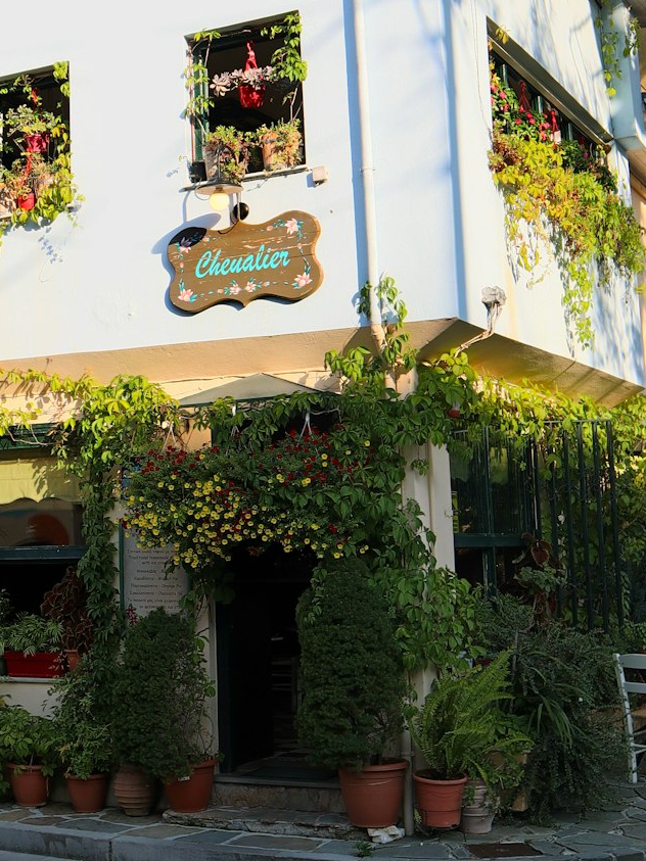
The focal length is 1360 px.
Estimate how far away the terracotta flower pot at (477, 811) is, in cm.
850.8
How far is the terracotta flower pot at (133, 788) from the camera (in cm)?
925.0
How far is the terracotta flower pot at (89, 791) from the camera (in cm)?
942.2
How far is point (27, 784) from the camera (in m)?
9.664
